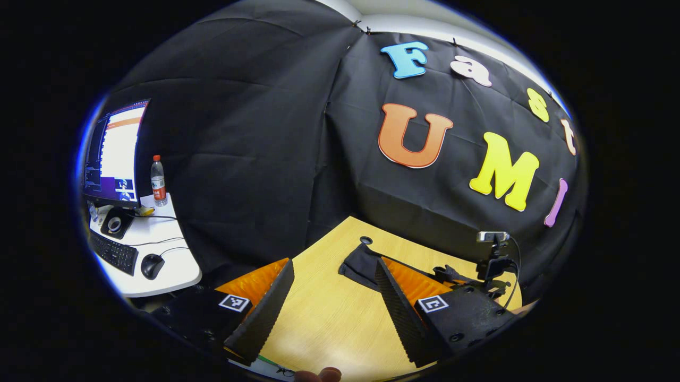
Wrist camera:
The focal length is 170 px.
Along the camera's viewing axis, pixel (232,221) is 0.696 metres out.
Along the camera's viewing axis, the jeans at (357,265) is 0.468 metres out.
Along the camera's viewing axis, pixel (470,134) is 0.503 metres out.
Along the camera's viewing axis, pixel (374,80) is 0.649 metres out.
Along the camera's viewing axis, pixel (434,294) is 0.075 metres out.
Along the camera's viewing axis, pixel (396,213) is 0.735 metres out.
